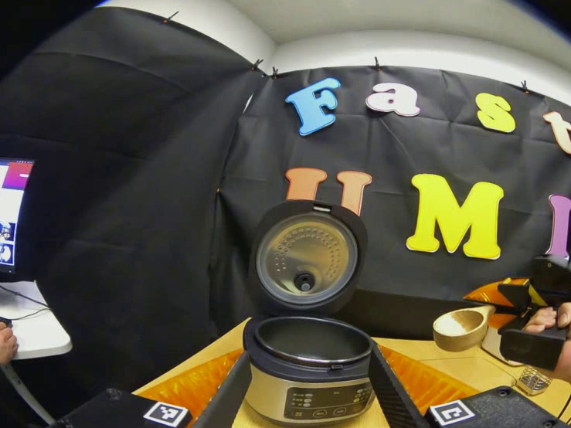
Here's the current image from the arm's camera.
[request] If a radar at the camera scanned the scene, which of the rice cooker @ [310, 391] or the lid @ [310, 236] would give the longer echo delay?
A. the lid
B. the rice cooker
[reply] A
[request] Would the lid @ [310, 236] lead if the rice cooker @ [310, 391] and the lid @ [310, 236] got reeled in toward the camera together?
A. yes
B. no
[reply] B
